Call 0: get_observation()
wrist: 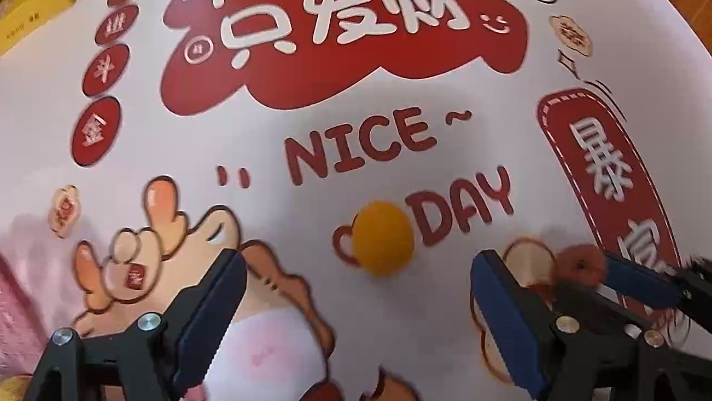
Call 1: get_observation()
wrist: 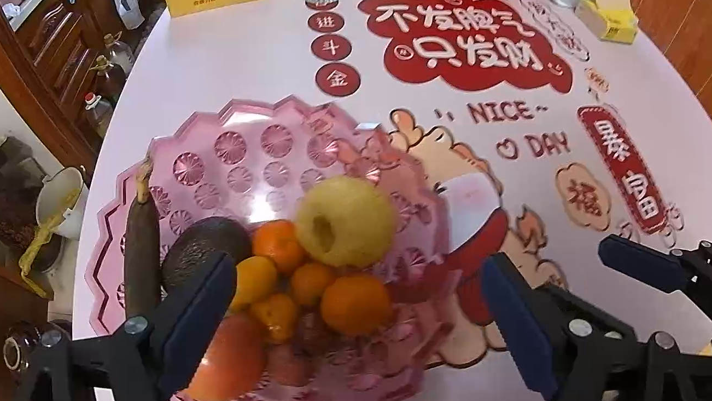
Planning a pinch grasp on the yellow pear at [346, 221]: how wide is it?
6.9 cm
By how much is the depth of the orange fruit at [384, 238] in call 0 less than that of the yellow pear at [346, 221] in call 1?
5.7 cm
